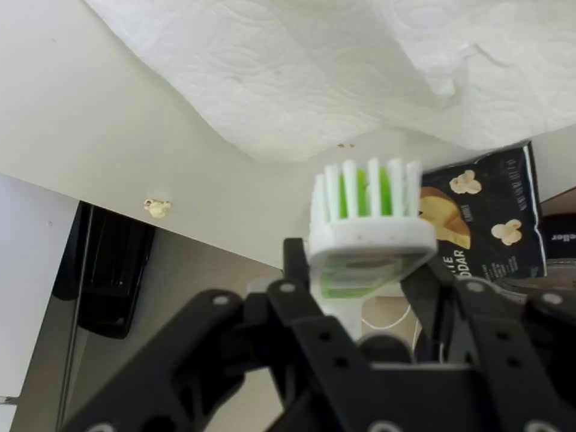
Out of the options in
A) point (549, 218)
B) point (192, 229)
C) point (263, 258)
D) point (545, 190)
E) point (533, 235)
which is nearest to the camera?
point (533, 235)

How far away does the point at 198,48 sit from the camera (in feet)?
0.771

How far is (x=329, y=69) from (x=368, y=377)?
19.3 cm

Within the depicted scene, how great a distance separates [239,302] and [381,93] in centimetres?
17.7

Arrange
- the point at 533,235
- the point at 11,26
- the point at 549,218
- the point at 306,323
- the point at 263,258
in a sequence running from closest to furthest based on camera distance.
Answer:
1. the point at 306,323
2. the point at 11,26
3. the point at 533,235
4. the point at 549,218
5. the point at 263,258

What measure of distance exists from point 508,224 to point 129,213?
41.6cm

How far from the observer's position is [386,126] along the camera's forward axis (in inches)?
11.38

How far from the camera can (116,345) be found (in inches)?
66.74

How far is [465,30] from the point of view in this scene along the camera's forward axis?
8.01 inches

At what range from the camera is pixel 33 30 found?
0.239m

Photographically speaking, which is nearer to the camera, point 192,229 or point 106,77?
point 106,77

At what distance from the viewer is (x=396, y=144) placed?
1.025ft

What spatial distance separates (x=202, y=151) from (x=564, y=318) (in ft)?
0.946

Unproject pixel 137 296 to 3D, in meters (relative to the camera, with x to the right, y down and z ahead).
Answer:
(-0.556, 0.296, 1.605)

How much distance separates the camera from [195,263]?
1.451m

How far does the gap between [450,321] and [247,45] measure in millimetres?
172

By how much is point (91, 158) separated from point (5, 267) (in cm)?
72.6

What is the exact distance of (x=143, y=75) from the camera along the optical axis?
0.267m

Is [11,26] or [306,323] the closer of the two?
[306,323]

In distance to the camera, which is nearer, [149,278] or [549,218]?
[549,218]

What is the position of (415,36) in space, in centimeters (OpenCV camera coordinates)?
(5.9, -8.4, 20.8)

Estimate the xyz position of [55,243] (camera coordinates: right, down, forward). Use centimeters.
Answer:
(-56.7, 6.8, 105.4)

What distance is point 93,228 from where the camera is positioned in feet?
4.913
